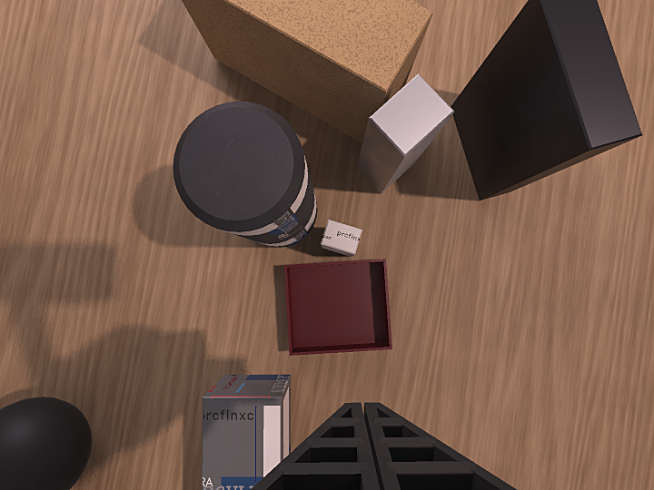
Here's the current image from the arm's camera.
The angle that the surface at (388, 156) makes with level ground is 90 degrees.
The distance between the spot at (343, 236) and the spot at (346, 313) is 7.1 centimeters.
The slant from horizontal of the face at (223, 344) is 0 degrees.
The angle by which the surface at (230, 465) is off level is 0 degrees.
